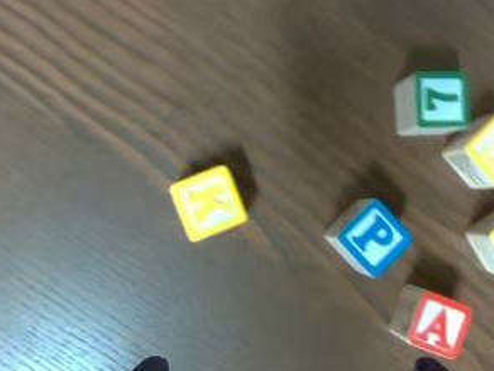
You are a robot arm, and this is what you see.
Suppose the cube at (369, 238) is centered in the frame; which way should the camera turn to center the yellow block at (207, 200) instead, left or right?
left
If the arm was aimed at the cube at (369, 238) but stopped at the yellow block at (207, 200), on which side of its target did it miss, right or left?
left
